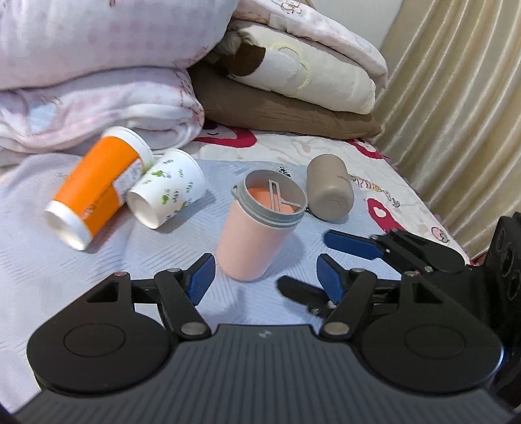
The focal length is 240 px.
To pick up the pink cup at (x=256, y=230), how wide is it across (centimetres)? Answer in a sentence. A gripper closing on the pink cup at (x=256, y=230) needs an opening of about 5.7cm.
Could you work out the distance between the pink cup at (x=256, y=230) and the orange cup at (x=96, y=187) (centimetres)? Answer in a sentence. The actual distance between the pink cup at (x=256, y=230) and the orange cup at (x=96, y=187) is close to 16.6cm.
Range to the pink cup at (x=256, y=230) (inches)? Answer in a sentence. The pink cup at (x=256, y=230) has a depth from the camera of 7.9in.
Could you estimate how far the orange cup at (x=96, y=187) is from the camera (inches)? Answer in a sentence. The camera is separated from the orange cup at (x=96, y=187) by 8.0in.
